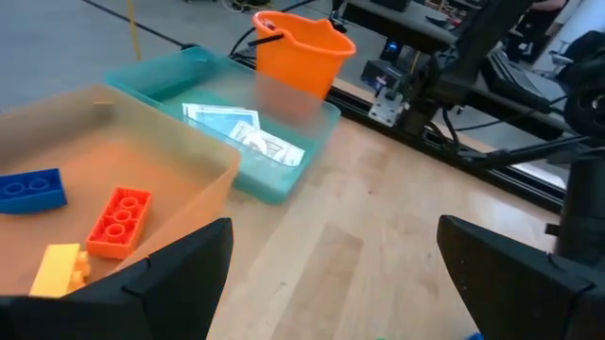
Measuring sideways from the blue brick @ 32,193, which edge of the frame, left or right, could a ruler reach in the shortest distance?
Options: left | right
left
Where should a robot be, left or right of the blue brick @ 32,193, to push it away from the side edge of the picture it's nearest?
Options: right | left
left
